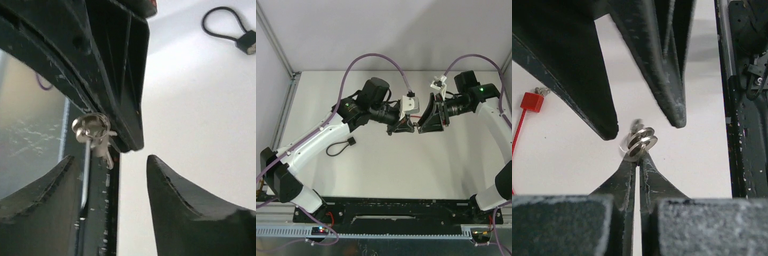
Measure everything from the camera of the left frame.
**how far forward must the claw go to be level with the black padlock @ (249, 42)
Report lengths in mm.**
294 millimetres

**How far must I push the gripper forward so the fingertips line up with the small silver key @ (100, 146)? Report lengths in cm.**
0.9 centimetres

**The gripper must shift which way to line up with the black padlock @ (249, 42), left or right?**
right

